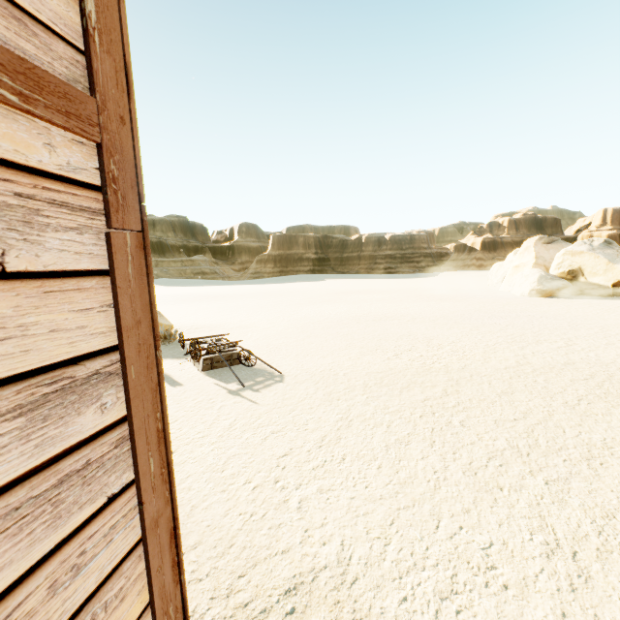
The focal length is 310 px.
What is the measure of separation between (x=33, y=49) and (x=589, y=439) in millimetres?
7872

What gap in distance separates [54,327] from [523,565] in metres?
4.59

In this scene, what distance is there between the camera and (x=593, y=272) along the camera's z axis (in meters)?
25.4

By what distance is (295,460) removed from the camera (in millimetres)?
5156

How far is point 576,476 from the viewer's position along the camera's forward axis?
4.53 m

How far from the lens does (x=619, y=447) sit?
518 centimetres

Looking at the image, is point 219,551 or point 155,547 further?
point 219,551

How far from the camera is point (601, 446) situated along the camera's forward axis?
523 centimetres

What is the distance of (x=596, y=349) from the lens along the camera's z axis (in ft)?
35.4

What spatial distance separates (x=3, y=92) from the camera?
774 mm

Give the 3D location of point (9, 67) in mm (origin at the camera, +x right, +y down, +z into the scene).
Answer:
(-764, -616, 787)

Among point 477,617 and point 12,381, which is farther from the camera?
point 477,617

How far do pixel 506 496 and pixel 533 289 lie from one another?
1091 inches

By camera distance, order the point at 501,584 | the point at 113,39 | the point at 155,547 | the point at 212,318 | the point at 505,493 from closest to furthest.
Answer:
the point at 113,39 → the point at 155,547 → the point at 501,584 → the point at 505,493 → the point at 212,318

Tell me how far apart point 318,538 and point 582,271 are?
107 ft

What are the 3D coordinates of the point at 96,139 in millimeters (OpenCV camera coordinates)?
(-708, -567, 1027)

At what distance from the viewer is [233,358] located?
1039 centimetres

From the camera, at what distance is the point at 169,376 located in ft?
31.8

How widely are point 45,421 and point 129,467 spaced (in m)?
0.41

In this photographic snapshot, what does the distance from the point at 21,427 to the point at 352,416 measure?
634 cm

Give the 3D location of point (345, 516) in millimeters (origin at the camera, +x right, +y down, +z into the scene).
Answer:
(451, 2637, 3953)

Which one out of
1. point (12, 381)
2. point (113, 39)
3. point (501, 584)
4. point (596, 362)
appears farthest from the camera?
point (596, 362)
